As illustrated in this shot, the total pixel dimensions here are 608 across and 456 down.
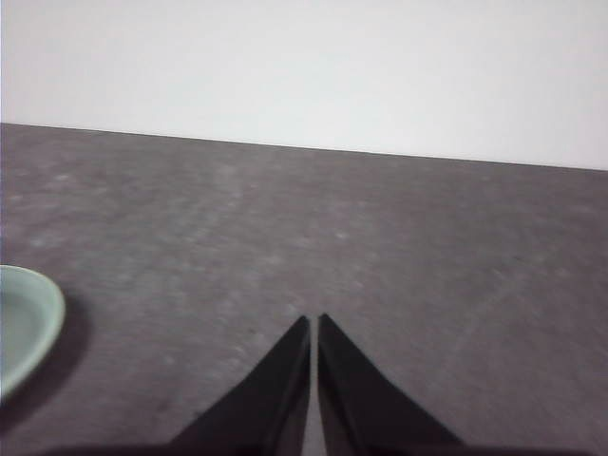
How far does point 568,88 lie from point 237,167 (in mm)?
503

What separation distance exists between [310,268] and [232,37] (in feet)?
1.377

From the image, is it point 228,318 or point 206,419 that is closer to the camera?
point 206,419

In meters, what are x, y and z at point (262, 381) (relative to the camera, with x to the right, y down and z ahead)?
(-0.010, 0.031, 0.085)

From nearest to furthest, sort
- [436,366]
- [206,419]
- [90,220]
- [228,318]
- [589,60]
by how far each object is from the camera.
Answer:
1. [206,419]
2. [436,366]
3. [228,318]
4. [90,220]
5. [589,60]

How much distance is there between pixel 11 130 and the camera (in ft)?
2.543

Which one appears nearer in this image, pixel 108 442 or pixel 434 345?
pixel 108 442

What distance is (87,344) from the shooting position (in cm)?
33.6

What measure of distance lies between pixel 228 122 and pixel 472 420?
1.945ft

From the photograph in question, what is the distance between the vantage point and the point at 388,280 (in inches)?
16.60

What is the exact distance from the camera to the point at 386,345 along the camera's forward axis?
0.345m

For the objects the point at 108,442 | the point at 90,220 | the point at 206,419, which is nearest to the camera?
the point at 206,419

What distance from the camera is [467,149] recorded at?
694 millimetres

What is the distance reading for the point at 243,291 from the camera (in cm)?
39.9

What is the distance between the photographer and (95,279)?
40.9 cm

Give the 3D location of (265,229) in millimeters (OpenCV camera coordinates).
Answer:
(-54, 3, 500)

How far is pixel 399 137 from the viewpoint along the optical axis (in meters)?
0.700

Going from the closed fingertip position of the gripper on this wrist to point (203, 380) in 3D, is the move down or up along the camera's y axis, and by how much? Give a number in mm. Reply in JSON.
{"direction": "down", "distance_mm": 81}

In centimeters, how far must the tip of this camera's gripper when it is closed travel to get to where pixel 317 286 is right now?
28.7

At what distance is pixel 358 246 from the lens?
1.557ft

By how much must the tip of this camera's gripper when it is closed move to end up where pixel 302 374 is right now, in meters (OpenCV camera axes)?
(-0.003, 0.004, -0.026)

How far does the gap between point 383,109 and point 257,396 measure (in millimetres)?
653

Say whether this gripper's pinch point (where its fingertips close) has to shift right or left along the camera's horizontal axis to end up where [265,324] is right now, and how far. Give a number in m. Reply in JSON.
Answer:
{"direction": "left", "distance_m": 0.040}

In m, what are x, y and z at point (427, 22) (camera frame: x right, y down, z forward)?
(0.164, -0.291, 0.612)

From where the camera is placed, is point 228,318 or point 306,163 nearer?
point 228,318

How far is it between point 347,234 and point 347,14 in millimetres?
340

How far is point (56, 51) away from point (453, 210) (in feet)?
2.239
